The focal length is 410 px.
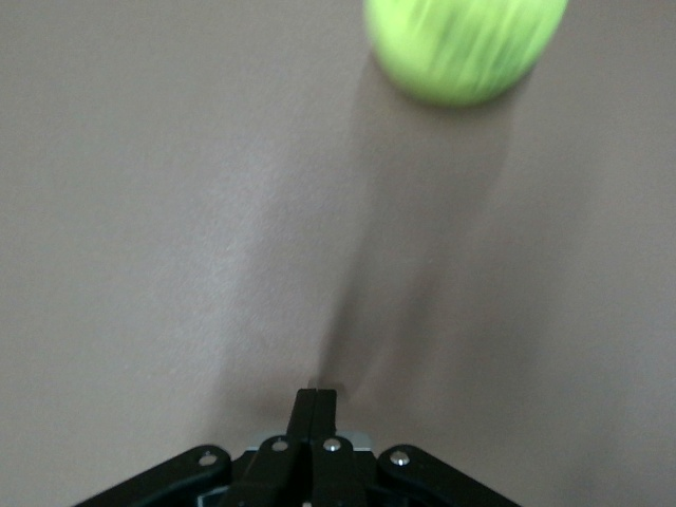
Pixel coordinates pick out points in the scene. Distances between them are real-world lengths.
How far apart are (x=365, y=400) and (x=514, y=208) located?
9.4 centimetres

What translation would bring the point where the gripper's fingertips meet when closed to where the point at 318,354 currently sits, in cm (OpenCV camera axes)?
(0.2, -2.5, -0.7)

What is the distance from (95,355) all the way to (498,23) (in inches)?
7.31

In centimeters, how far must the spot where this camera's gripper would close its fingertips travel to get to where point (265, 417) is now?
2.0

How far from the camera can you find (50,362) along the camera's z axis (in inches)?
6.14

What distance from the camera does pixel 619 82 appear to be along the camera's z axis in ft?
0.524

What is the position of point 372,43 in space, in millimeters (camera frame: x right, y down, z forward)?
(12, -83, 158)

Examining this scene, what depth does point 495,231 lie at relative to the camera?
0.159 m

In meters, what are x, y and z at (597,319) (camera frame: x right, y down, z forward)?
(0.101, 0.024, 0.159)

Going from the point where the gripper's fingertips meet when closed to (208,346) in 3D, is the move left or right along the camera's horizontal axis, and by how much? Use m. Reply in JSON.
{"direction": "left", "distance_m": 0.041}

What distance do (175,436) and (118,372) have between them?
3.3cm

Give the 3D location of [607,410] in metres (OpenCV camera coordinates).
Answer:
(0.104, 0.060, 0.159)

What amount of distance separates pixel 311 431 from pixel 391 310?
0.053m

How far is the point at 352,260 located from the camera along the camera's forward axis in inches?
6.23

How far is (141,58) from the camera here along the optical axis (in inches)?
6.15

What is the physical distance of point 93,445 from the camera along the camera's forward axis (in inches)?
6.15

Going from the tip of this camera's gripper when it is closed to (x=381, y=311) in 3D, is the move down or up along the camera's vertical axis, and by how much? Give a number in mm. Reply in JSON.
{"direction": "up", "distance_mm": 42}

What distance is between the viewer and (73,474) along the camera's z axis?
154 millimetres

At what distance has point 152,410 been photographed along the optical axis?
0.157m

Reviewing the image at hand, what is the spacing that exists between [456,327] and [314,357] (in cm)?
5.6

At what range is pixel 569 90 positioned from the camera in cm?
15.9
